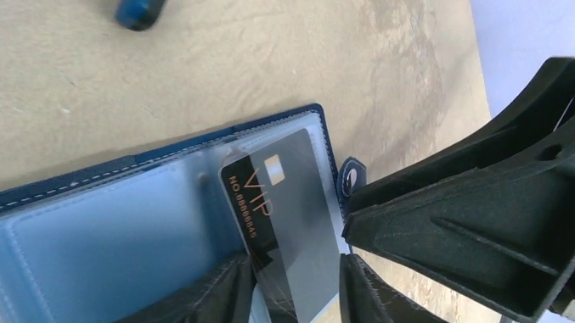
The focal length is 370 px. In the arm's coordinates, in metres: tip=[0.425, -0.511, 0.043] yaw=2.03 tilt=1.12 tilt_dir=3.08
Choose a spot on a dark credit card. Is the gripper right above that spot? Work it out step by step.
Dark credit card: at (284, 222)
Where the gripper would land: (273, 257)
Offset right in the picture ≈ 0.006 m
Offset up in the picture ≈ 0.015 m
Picture right, in the arm's axes = (cos(yaw), sin(yaw)) = (cos(2.03), sin(2.03)) = (-0.443, 0.896)
Picture up, in the arm's axes = (-sin(yaw), cos(yaw)) = (-0.896, -0.443)
Move = offset right * picture right + offset up * picture up = 0.006 * (-0.443, 0.896) + 0.015 * (-0.896, -0.443) = (-0.016, -0.001) m
Goal = tip + move = (0.425, -0.511) + (-0.016, -0.001) = (0.409, -0.512) m
Distance to move = sqrt((-0.016)^2 + (-0.001)^2) = 0.016 m
Lined up (within 0.02 m)? 0.016 < 0.02, so yes
